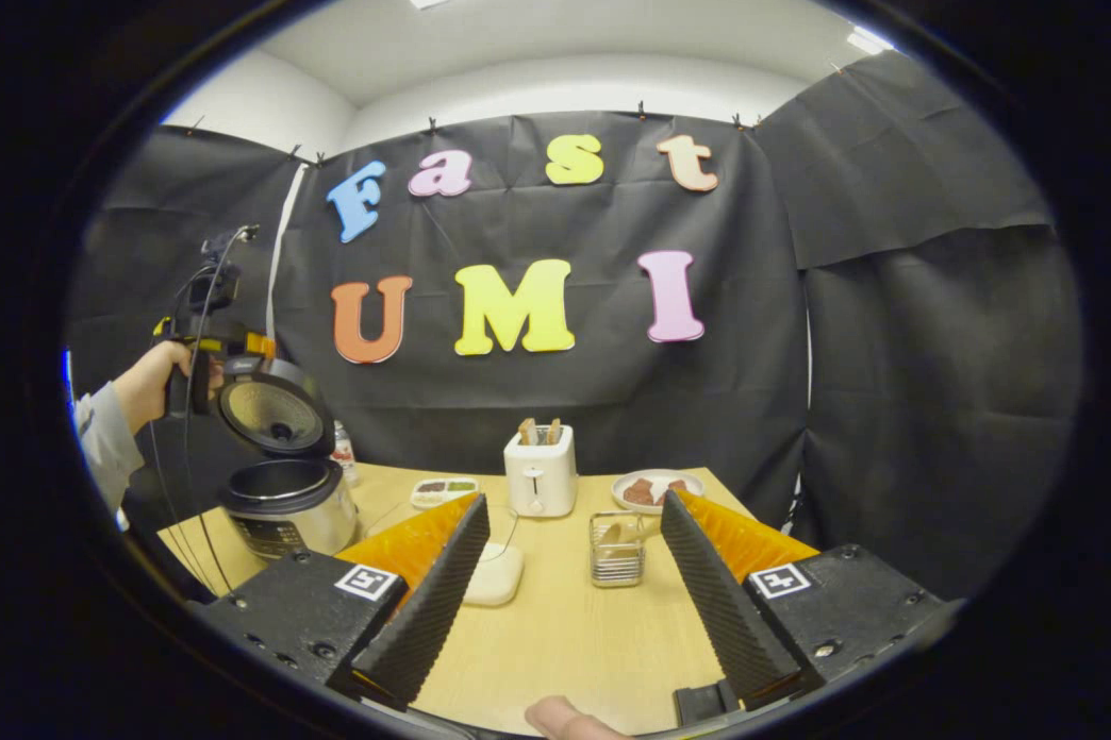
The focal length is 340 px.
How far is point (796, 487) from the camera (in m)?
0.916
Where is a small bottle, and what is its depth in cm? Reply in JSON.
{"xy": [342, 454], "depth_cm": 68.0}
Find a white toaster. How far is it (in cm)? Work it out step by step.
Location: (541, 465)
Edges: (506, 477), (576, 469)
Apparent size = sqrt((576 - 506)**2 + (477 - 469)**2) = 70 px
Actual size ~ 13.6 cm
Distance from the camera = focal length * actual size / apparent size = 340 * 13.6 / 70 = 66.1 cm
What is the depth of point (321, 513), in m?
0.357
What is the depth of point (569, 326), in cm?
97.9
